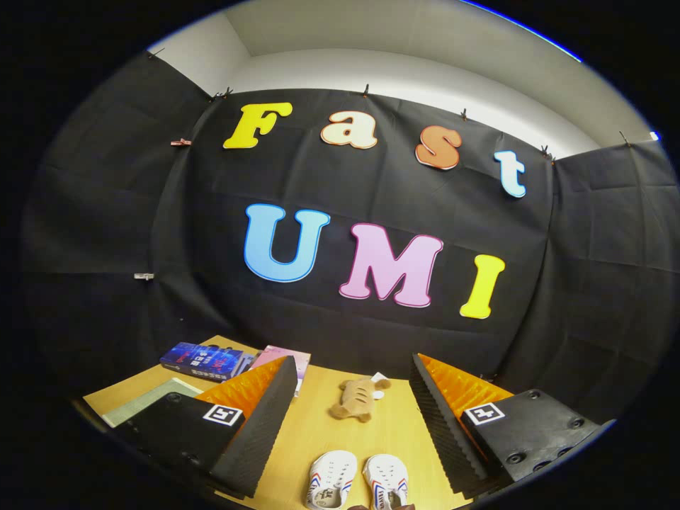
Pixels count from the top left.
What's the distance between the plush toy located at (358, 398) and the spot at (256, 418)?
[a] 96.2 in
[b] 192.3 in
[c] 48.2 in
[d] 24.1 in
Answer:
d
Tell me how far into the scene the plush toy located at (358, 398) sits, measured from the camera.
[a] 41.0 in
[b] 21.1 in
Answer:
b
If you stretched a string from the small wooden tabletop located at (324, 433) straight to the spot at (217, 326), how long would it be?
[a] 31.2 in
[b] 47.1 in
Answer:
a
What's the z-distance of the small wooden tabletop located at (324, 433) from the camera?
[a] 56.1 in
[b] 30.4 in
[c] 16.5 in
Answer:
c
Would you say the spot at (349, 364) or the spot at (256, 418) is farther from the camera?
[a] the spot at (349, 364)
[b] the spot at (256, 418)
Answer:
a
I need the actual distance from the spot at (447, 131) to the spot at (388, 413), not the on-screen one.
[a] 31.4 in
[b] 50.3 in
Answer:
b
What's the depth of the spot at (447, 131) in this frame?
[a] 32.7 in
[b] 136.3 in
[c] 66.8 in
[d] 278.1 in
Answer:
a
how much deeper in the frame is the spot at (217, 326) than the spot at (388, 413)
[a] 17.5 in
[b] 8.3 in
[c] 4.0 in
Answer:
a
